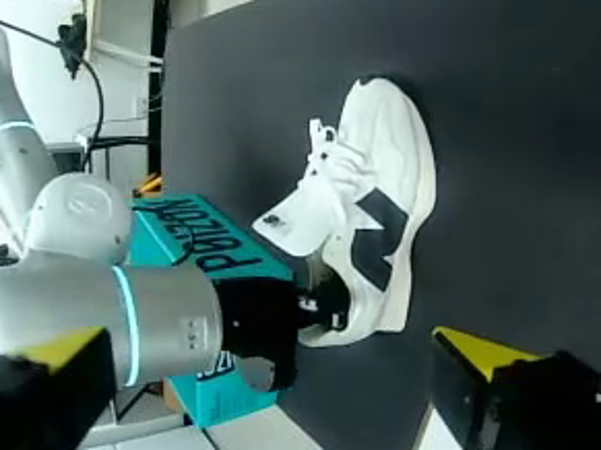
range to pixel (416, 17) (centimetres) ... 41.6
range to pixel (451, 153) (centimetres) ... 41.1
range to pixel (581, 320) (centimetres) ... 31.2
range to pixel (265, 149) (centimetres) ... 69.6
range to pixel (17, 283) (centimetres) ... 25.1
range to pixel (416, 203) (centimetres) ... 42.3
